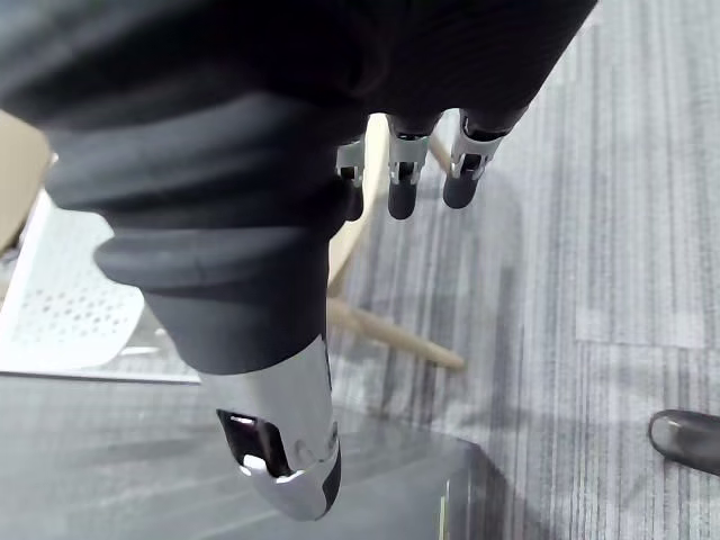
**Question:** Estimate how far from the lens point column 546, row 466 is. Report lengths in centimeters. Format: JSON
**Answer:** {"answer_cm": 53.7}

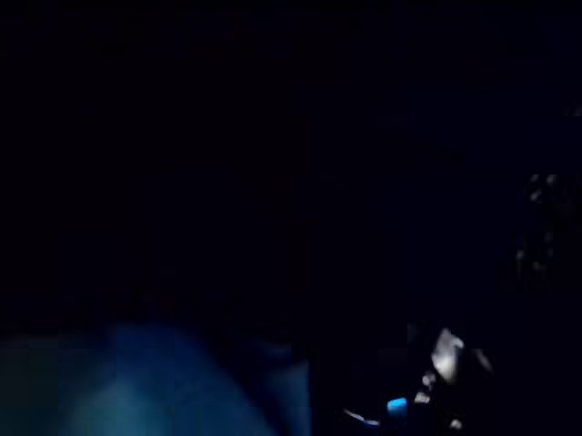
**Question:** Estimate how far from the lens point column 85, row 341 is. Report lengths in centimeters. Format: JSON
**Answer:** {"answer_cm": 8.6}

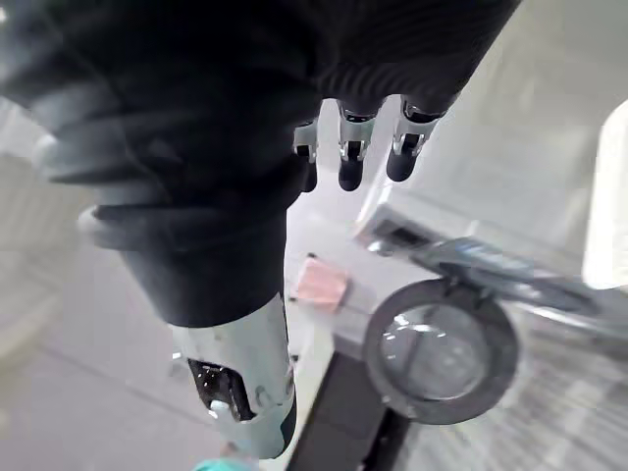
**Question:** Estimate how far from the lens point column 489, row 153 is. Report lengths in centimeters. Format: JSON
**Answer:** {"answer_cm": 43.7}

